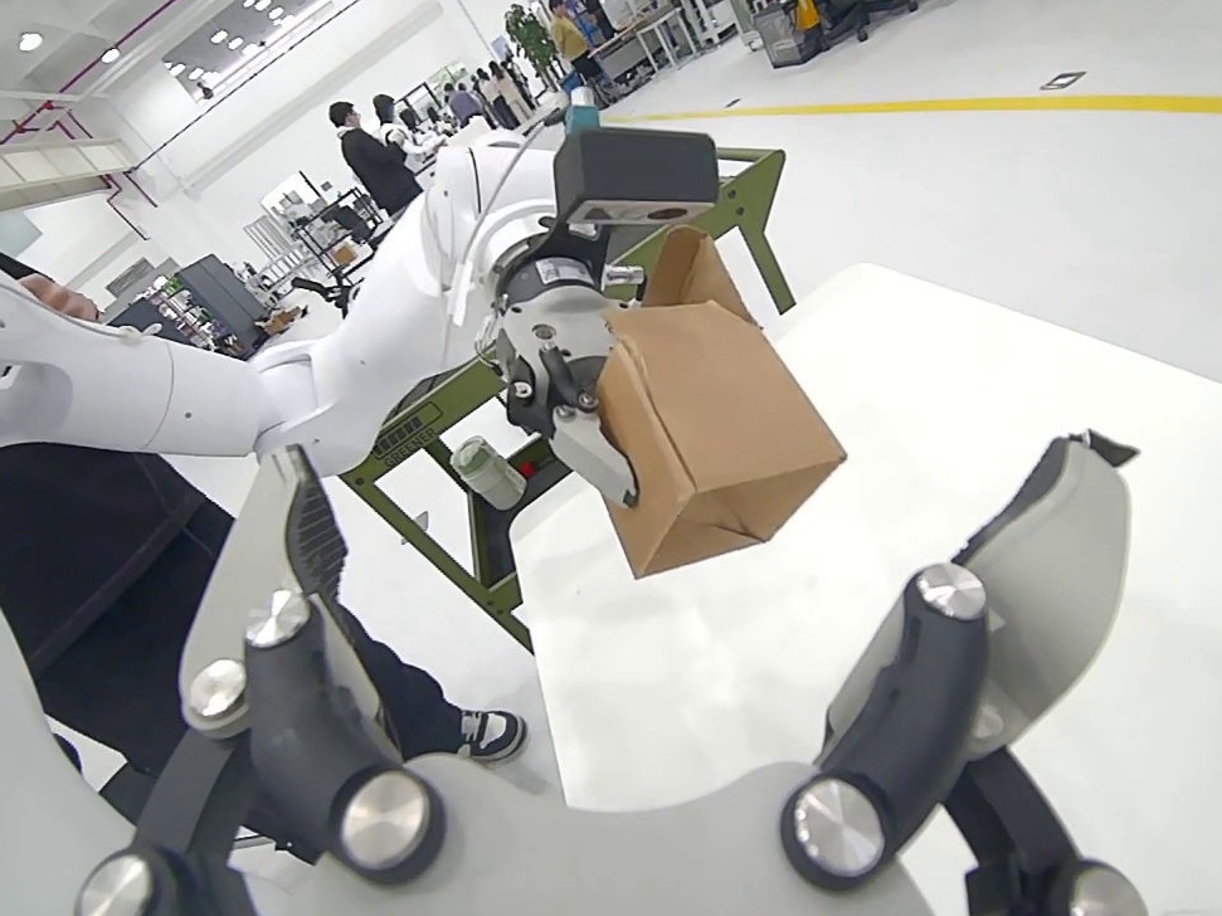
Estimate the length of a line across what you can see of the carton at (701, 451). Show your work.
True size ≈ 12.6 cm
Edges: (613, 310), (758, 543)
Apparent size = √((758 - 613)² + (543 - 310)²) = 274 px
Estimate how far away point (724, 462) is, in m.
0.243
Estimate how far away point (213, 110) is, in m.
5.574
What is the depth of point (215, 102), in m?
5.565
